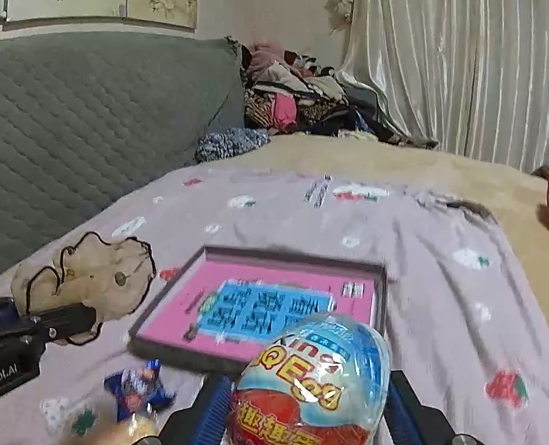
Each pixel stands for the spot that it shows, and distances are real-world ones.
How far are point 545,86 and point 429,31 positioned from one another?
3.410 feet

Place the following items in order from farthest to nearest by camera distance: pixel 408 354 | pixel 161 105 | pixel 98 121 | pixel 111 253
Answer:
1. pixel 161 105
2. pixel 98 121
3. pixel 408 354
4. pixel 111 253

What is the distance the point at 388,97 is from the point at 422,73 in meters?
0.338

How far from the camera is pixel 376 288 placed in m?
0.473

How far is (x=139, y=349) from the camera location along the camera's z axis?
1.238ft

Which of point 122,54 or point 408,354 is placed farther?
point 122,54

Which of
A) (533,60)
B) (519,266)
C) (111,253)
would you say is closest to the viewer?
(111,253)

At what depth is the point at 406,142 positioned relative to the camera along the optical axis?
228.4cm

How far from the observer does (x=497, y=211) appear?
781 mm

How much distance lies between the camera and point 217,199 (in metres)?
0.822

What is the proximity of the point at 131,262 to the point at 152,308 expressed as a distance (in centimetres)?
25.1

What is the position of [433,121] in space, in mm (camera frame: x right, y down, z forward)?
(1197, -842, 2342)

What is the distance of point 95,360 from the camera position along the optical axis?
361 mm

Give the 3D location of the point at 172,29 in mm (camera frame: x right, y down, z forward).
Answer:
(-548, -1043, 1508)

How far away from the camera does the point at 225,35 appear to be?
201.0cm

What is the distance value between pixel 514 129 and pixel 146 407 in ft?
9.556

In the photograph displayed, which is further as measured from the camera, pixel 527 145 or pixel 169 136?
pixel 527 145

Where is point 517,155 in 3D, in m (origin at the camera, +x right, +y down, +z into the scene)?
(1.933, -0.667, 2.194)

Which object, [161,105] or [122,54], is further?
[161,105]

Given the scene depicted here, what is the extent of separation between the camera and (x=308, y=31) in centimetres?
245.5

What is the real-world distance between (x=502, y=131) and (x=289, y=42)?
1.845 metres

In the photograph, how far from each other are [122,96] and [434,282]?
3.496ft

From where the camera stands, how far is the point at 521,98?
2.014m
